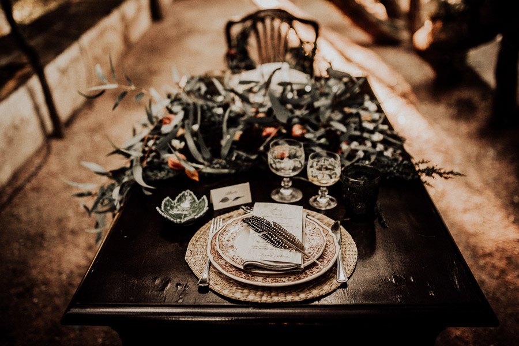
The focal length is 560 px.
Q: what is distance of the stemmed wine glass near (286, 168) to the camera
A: 132.6 cm
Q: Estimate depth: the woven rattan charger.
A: 108.8 cm
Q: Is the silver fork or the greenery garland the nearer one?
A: The silver fork
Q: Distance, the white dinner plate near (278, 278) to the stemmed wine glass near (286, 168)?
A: 31.4 cm
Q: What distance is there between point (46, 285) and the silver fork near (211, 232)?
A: 99.1 cm
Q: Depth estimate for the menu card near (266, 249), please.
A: 114.4 cm
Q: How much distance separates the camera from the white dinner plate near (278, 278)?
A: 110.0 cm
